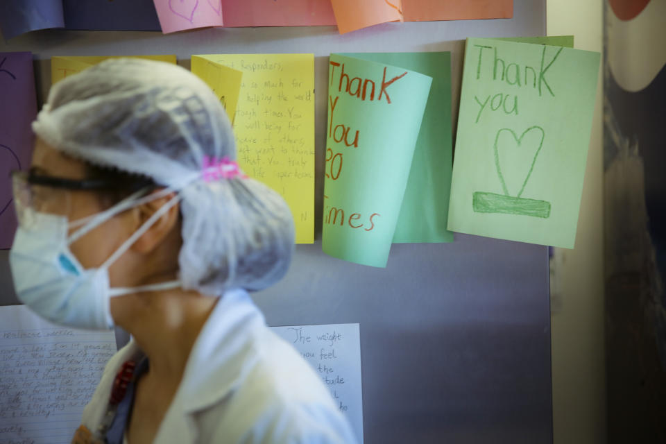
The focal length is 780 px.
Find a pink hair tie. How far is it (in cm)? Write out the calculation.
Pixel: (220, 168)
Edge pixels: (203, 166), (247, 176)
Size in pixels = sqrt((247 - 203)**2 + (176 - 166)**2) = 45 px
Actual size ~ 5.2 cm
Depth = focal length * actual size / size in pixels = 780 * 5.2 / 45 = 90.1 cm
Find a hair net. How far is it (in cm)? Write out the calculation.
Pixel: (176, 158)
Edge pixels: (82, 73), (282, 275)
Size in pixels = sqrt((282 - 82)**2 + (275 - 73)**2) = 284 px
Actual size ~ 31.5 cm
Depth = focal length * actual size / size in pixels = 780 * 31.5 / 284 = 86.5 cm
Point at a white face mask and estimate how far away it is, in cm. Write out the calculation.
Pixel: (66, 273)
Edge pixels: (16, 291), (178, 200)
Size in pixels = sqrt((178 - 16)**2 + (291 - 200)**2) = 186 px
Actual size ~ 20.9 cm
Depth = focal length * actual size / size in pixels = 780 * 20.9 / 186 = 87.6 cm
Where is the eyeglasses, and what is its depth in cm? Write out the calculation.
Pixel: (53, 193)
Edge pixels: (14, 198), (152, 184)
Size in pixels = sqrt((152 - 14)**2 + (198 - 184)**2) = 139 px
Actual size ~ 15.6 cm
Depth = focal length * actual size / size in pixels = 780 * 15.6 / 139 = 87.5 cm
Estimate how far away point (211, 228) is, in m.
0.87
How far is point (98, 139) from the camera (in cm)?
83.5
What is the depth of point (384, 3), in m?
1.25
